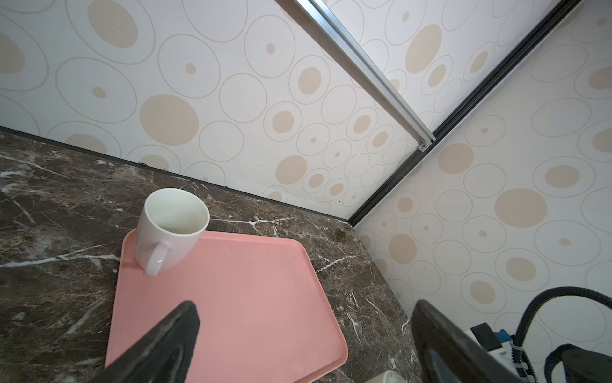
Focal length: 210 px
Question: Describe the handle's position with the gripper's fingertips as the reference point: three values x, y, z in cm, camera axes x right, y down, z forward.
Answer: (-16.9, 1.1, 16.4)

Question: Relative to the gripper's fingertips, what are the x, y and z of the white mug? Camera axes x right, y down, z forward; units cm.
Answer: (-19.8, -1.5, 23.9)

